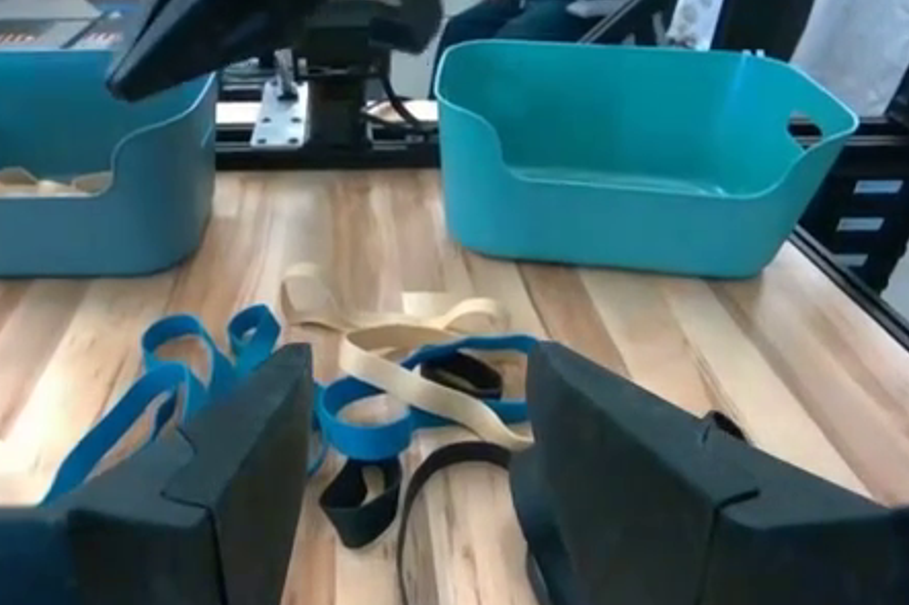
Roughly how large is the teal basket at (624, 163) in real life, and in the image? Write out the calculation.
Actual size ≈ 25.0 cm
Edges: (441, 146), (828, 171)
Size in pixels = √((828 − 441)² + (171 − 146)²) = 388 px
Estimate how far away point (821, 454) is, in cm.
34.8
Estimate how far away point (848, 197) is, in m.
0.669
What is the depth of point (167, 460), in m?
0.066
